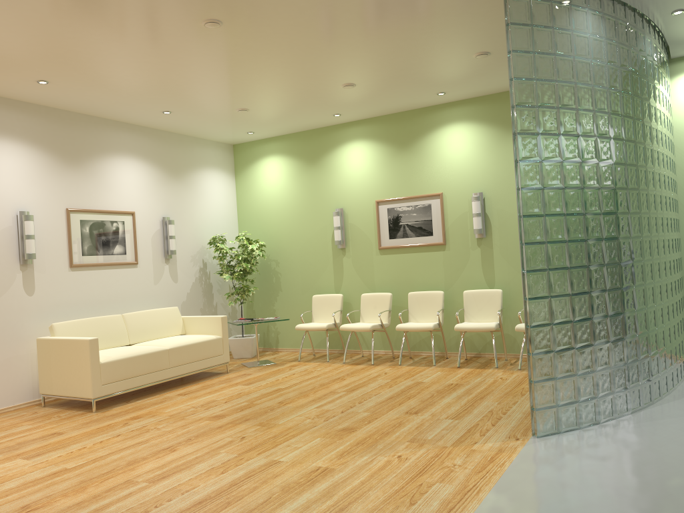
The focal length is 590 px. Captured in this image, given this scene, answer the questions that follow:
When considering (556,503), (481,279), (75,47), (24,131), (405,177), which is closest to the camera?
(556,503)

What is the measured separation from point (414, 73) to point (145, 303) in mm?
4536

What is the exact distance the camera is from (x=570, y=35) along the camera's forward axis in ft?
14.8

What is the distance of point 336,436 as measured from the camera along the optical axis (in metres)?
4.61

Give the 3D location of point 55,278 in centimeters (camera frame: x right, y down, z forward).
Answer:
(-328, 25, 678)

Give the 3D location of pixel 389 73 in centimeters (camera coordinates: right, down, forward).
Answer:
(52, -198, 642)

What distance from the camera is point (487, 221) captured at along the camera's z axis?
7594mm

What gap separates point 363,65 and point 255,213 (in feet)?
12.9

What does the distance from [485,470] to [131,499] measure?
2.18 metres

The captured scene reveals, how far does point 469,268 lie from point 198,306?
156 inches

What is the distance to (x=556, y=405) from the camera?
14.2 ft

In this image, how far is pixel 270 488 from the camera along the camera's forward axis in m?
3.63

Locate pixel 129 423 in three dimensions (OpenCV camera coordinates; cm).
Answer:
(-195, 153, 543)

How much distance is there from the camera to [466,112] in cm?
769

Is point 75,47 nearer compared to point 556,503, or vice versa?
point 556,503

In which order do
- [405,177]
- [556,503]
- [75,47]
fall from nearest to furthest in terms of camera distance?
[556,503], [75,47], [405,177]

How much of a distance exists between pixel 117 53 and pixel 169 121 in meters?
2.57

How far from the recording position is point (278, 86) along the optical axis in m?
6.63

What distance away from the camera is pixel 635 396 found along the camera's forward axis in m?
4.77

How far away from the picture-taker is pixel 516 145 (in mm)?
4309

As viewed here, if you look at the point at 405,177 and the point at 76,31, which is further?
the point at 405,177

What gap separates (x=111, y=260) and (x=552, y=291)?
5.44 m

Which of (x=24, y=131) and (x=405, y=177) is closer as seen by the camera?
(x=24, y=131)
